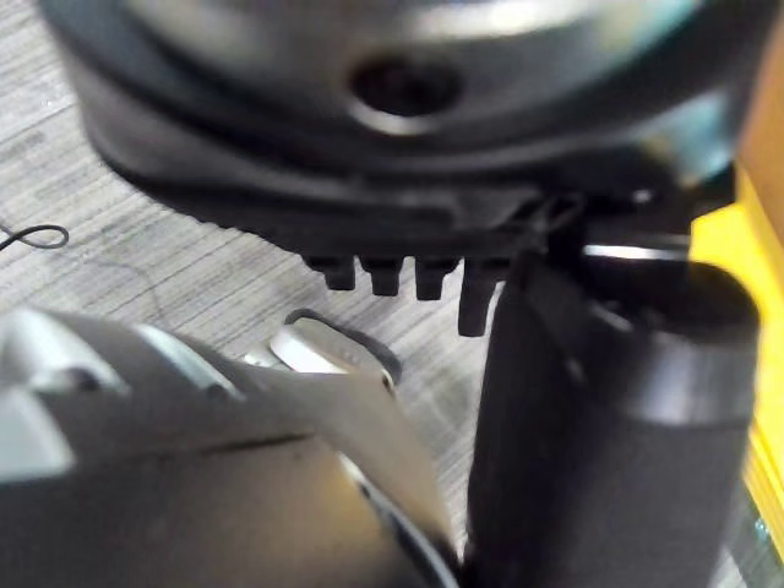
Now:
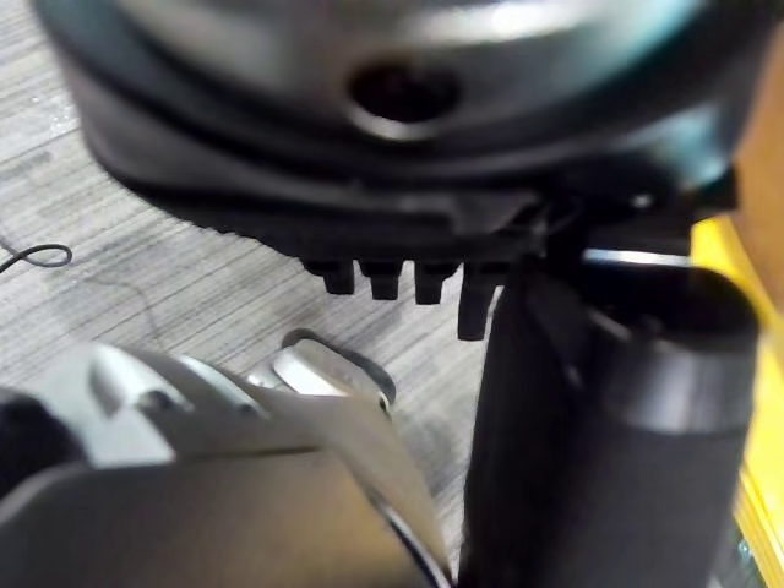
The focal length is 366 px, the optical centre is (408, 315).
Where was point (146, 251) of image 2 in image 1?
[144, 232]
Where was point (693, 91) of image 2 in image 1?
on the gripper
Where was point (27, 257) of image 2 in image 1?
[24, 238]
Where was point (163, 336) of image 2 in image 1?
[166, 317]
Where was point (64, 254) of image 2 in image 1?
[61, 235]
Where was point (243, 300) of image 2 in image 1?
[243, 280]
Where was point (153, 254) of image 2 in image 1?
[152, 234]
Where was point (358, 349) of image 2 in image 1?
[361, 328]
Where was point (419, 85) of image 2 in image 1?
on the gripper
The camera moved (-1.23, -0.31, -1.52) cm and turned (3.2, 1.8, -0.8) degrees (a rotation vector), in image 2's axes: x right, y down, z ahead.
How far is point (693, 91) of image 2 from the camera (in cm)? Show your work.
Same point in image 1: it moves with the camera, so can't triangulate
Estimated depth: about 4.0 cm
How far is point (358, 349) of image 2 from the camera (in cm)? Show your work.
Same point in image 1: (361, 328)
Lens distortion: small
With the camera's turn undone = (361, 328) rotated by (-3.2, -1.8, 0.8) degrees = (349, 348)
Disparity in x = 349 - 358 = -9 px, too small to triangulate
Estimated depth: about 64.5 cm
